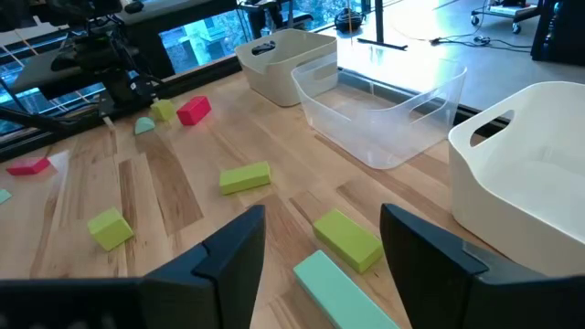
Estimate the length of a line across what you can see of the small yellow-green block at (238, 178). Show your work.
True size: about 6.2 cm
Edge pixels: (219, 184), (269, 171)
Apparent size = sqrt((269 - 219)^2 + (184 - 171)^2) = 52 px
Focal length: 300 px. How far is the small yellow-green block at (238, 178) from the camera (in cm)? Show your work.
Depth = focal length * true size / apparent size = 300 * 6.2 / 52 = 35.8 cm
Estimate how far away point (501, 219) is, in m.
0.21
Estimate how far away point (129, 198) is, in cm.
39.7
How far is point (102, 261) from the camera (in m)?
0.31
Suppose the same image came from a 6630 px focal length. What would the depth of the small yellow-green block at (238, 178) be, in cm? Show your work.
Depth = focal length * true size / apparent size = 6630 * 6.2 / 52 = 790.5 cm
